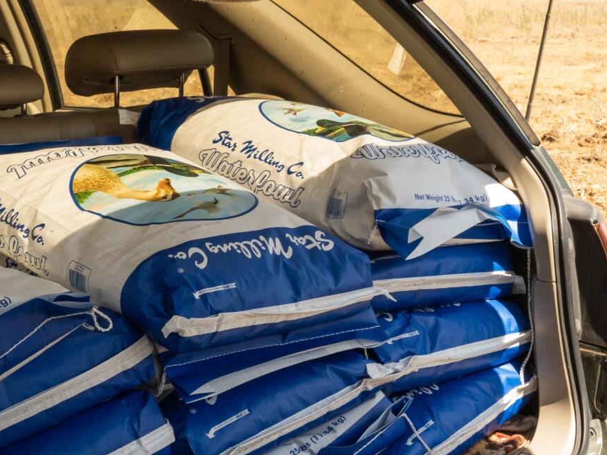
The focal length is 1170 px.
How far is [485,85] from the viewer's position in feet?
9.74

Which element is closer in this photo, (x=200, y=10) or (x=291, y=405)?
(x=291, y=405)

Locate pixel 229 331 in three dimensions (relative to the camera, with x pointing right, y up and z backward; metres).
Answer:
(-0.14, -0.20, -2.28)

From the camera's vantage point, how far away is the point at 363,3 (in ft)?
9.73

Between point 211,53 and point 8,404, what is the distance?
175 centimetres

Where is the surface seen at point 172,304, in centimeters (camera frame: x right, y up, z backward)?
(-25, -15, -221)

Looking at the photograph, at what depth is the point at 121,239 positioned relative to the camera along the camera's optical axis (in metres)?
2.42

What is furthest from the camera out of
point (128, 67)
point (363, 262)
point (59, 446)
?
point (128, 67)

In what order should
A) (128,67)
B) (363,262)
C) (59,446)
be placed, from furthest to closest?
(128,67) > (363,262) > (59,446)

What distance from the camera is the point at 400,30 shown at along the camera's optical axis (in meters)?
2.95

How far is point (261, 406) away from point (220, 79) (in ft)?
5.67

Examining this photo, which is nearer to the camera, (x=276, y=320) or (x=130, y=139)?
(x=276, y=320)

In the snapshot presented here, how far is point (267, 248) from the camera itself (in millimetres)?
2442

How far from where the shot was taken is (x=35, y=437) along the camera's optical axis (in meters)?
2.11

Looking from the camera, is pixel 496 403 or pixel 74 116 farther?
pixel 74 116

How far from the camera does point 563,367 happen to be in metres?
2.71

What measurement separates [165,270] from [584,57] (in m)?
14.9

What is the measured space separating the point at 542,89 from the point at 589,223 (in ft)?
30.6

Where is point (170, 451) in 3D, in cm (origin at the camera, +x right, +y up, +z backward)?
(-26, -43, -225)

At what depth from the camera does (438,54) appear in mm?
2939

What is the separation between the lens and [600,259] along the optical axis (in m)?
2.72

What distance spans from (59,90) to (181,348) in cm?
209

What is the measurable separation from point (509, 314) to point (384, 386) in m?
0.40
